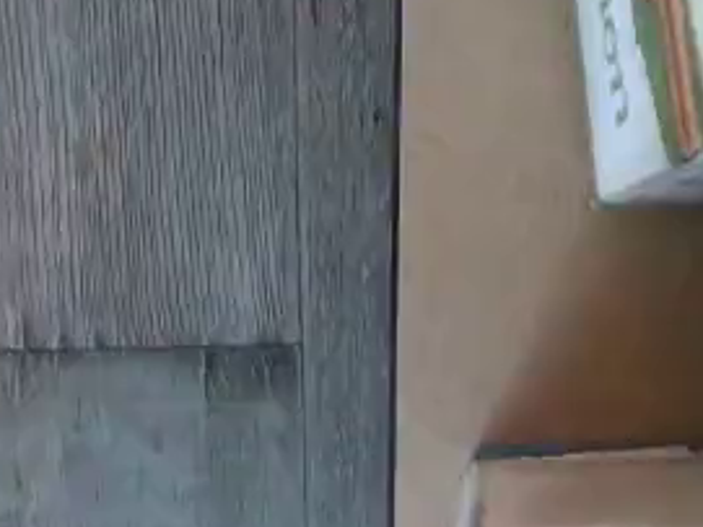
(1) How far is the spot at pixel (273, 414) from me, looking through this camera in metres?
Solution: 0.370
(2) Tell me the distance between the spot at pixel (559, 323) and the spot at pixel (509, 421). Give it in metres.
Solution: 0.021
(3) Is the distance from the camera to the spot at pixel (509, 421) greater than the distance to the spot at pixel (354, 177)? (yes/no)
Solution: no
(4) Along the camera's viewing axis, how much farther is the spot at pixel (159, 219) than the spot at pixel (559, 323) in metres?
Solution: 0.086
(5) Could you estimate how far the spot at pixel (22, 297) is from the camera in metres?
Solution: 0.375
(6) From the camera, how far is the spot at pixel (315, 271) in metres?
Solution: 0.371
